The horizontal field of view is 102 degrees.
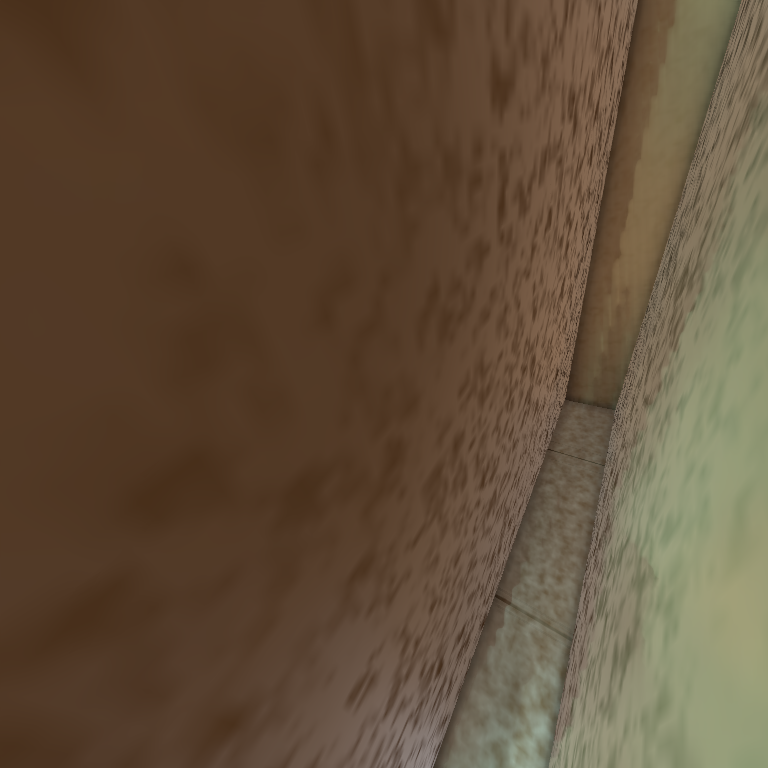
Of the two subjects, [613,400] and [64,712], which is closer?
[64,712]

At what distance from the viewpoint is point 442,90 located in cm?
16.1

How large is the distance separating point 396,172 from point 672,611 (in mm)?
290

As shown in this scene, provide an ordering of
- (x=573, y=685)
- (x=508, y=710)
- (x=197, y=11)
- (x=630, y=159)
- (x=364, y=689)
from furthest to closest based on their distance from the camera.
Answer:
(x=630, y=159) → (x=508, y=710) → (x=573, y=685) → (x=364, y=689) → (x=197, y=11)

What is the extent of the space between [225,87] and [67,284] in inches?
2.58

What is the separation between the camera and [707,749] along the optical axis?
0.120 m

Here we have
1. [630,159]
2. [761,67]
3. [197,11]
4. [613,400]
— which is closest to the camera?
[197,11]

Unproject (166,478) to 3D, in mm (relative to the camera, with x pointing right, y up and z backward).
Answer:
(-64, -28, -92)

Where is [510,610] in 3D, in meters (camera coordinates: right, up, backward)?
(0.286, -0.511, -0.702)

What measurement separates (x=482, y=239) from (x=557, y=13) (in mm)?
227

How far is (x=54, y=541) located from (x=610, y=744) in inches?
14.97

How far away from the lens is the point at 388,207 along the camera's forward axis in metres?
0.146

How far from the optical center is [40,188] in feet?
0.202

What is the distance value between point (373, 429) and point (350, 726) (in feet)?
0.779

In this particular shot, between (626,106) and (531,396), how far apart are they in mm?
722

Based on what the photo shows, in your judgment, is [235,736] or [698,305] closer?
[235,736]

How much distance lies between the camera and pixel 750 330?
177 millimetres

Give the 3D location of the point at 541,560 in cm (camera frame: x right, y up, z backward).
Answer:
(39.1, -43.8, -77.1)

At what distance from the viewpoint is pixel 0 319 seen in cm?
6.1

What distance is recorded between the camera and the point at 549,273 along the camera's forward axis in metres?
0.475

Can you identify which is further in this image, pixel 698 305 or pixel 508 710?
pixel 508 710

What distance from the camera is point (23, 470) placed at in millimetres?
68

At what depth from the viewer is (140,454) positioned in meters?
0.085
